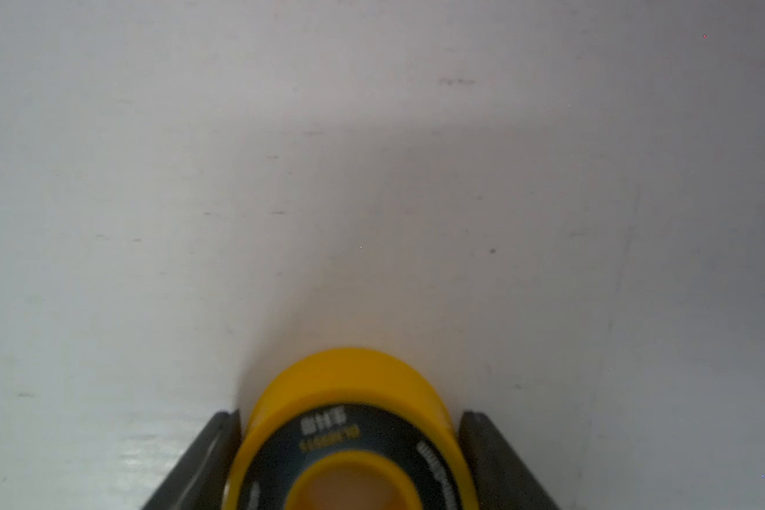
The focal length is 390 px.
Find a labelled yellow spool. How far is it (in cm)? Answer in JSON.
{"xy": [348, 425], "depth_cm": 7.7}
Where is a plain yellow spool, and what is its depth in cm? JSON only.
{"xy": [371, 374], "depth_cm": 8.5}
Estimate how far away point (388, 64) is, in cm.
9.5
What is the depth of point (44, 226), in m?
0.098
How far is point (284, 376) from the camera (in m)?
0.095
